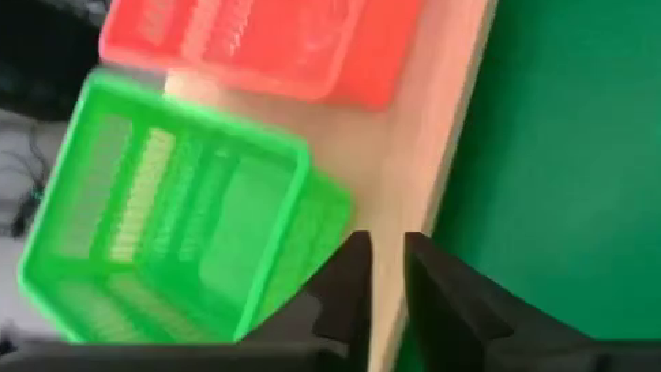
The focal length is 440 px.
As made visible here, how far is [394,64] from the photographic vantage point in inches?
7.12

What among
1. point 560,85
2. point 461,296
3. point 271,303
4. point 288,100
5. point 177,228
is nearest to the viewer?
point 461,296

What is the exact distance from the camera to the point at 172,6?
0.792ft

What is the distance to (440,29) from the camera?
0.18 metres

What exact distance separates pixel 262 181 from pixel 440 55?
105 mm

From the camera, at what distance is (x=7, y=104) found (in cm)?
187.0

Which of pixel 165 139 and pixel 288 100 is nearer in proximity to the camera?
pixel 288 100

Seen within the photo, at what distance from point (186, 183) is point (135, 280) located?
60mm

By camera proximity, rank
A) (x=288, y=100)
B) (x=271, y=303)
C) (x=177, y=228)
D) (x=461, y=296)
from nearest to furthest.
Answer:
1. (x=461, y=296)
2. (x=271, y=303)
3. (x=288, y=100)
4. (x=177, y=228)

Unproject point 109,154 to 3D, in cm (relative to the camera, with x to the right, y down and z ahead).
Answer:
(-11.7, -1.7, 24.0)

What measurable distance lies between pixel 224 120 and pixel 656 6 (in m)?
0.19

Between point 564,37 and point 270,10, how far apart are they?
0.497 ft

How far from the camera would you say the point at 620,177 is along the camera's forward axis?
17.5 centimetres

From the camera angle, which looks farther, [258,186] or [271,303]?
[258,186]

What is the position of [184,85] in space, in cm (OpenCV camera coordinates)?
(-8.8, -6.1, 27.0)

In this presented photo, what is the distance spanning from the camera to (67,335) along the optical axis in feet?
0.62

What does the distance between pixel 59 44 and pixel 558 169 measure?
7.528ft

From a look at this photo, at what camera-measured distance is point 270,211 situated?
0.717 feet

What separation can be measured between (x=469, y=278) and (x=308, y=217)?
8.6 centimetres

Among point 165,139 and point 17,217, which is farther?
point 17,217

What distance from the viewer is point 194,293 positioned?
237 millimetres

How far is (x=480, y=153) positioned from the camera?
21.0 centimetres

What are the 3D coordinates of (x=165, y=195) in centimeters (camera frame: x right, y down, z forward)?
(-9.6, 0.5, 26.2)
